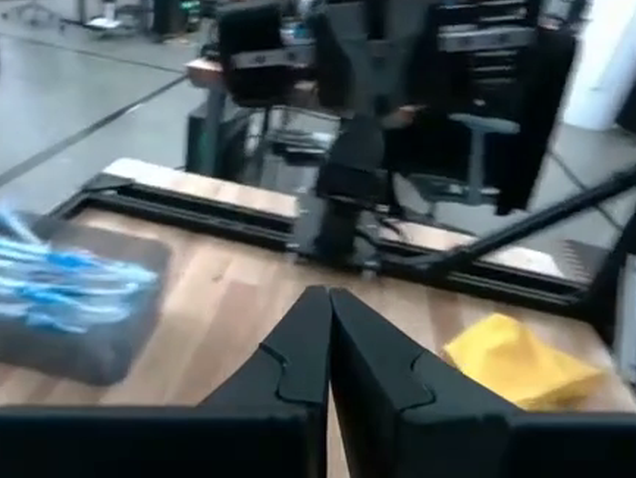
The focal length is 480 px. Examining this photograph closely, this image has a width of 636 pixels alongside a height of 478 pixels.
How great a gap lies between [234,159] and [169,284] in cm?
177.9

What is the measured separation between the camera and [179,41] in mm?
5771

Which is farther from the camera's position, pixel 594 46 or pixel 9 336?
pixel 594 46

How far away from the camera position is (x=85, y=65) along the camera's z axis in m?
4.514

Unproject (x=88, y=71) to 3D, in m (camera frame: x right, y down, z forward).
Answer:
(-2.204, -1.609, 4.386)

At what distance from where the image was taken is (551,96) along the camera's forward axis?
72.09 inches

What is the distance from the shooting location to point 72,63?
4485 mm

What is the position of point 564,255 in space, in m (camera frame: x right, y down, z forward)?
(1.400, 0.092, 2.805)

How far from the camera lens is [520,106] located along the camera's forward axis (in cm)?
187.8

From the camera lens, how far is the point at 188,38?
573.0cm

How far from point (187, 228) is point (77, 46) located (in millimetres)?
5468

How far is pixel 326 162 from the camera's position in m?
0.625

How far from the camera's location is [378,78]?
0.246m

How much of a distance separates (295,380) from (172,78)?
16.867ft

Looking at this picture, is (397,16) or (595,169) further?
(595,169)

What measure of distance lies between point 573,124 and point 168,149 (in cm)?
426.7
